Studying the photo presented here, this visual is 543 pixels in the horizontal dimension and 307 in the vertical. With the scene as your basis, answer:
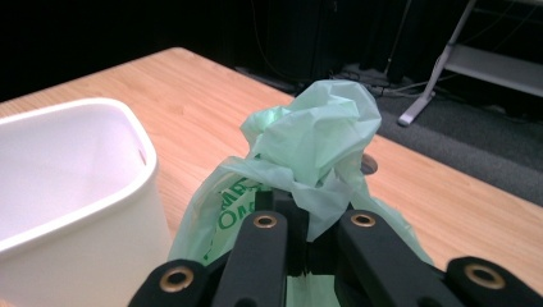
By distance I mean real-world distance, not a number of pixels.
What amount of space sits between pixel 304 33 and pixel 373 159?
1.311 meters

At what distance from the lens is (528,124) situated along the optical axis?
5.617 ft

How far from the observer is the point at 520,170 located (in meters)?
1.400

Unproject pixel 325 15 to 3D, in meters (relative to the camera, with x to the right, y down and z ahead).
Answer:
(0.292, -0.733, 1.478)

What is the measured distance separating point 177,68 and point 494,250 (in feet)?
2.077

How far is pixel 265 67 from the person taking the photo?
169.6 centimetres

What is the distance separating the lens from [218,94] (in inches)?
21.53

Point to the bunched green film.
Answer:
(314, 147)

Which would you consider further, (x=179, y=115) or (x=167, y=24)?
(x=167, y=24)

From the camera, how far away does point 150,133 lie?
1.471ft

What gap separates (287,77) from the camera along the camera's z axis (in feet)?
5.751

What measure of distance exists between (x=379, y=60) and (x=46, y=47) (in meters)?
1.964

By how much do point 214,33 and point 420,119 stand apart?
4.351 ft

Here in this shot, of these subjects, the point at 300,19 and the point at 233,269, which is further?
the point at 300,19

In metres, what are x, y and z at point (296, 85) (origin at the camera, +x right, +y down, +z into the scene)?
(0.163, -0.437, 1.785)

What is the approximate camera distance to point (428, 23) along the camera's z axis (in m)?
1.742

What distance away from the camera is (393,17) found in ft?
6.057

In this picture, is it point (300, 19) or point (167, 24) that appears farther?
point (300, 19)
